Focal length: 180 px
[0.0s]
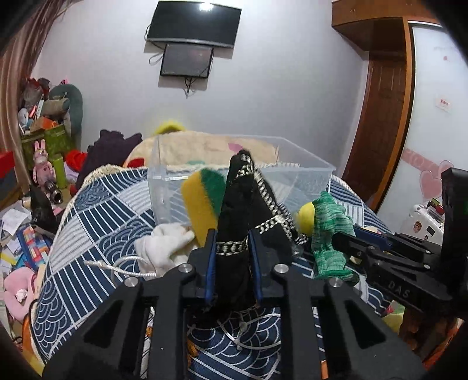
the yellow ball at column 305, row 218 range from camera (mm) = 203
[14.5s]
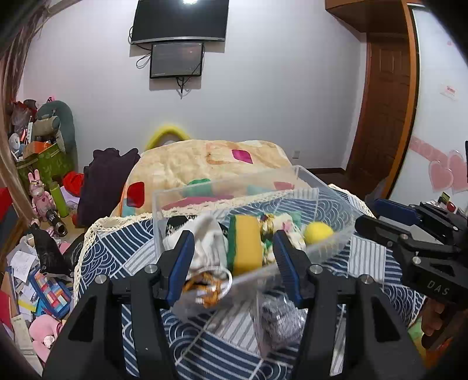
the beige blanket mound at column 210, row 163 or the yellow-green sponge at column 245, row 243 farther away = beige blanket mound
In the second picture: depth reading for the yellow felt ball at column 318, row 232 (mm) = 224
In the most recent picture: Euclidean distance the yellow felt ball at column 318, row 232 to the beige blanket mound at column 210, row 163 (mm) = 510
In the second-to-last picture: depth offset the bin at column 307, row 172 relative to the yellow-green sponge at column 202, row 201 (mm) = 87
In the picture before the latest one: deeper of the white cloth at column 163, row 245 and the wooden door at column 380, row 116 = wooden door
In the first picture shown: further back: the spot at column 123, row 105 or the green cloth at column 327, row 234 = spot at column 123, row 105
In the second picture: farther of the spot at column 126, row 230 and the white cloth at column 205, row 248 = spot at column 126, row 230
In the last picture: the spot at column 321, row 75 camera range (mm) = 1409
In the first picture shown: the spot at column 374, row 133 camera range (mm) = 1550
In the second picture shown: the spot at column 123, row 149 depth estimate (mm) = 1301
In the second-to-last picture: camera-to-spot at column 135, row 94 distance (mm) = 1184
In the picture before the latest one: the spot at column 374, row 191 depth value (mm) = 1588
